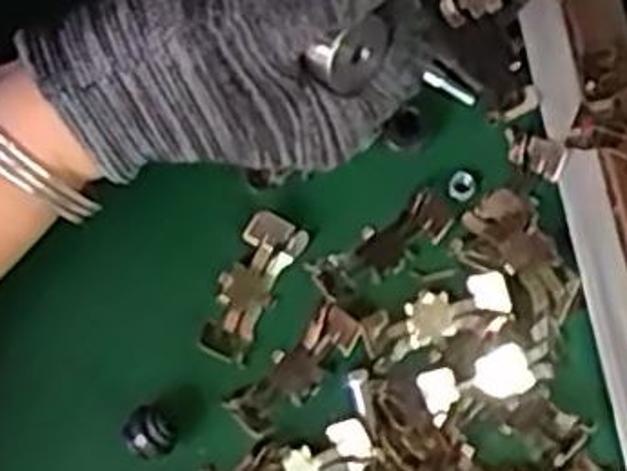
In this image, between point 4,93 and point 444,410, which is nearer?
point 4,93

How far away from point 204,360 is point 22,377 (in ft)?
0.208

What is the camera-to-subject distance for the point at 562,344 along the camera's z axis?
0.389 m

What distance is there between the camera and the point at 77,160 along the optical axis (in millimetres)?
329

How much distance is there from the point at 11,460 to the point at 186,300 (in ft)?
0.265

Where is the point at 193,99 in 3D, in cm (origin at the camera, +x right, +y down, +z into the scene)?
(-3.4, -3.8, 31.4)

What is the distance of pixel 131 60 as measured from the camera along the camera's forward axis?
309 millimetres

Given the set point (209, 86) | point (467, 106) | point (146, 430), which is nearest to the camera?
point (209, 86)

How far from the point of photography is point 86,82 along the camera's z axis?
1.026ft

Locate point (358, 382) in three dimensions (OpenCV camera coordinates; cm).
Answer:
(1.6, 5.1, 38.2)

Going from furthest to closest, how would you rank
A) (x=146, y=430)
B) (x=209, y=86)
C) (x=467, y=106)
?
1. (x=467, y=106)
2. (x=146, y=430)
3. (x=209, y=86)

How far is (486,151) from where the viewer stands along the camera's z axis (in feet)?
1.330

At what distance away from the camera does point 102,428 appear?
0.383 meters

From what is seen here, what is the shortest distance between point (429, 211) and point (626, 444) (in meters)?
0.106

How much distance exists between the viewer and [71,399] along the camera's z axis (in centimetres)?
38.6

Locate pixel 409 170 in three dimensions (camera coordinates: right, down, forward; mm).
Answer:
(35, -24, 404)

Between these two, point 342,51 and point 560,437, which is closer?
point 342,51

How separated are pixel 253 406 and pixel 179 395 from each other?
0.026 meters

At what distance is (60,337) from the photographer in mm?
391

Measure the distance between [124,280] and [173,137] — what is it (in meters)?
0.087

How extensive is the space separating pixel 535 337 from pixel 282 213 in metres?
0.099

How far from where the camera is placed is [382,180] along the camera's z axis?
40.4 cm

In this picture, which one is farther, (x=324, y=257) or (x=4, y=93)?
(x=324, y=257)
